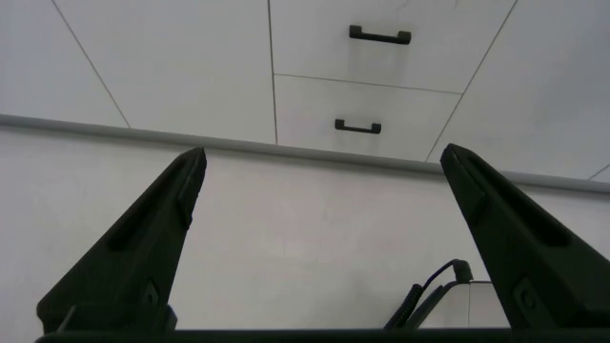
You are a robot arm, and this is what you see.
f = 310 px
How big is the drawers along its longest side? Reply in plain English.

I'd put the drawers at 34.7 centimetres.

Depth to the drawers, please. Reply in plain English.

Looks like 62.7 centimetres.

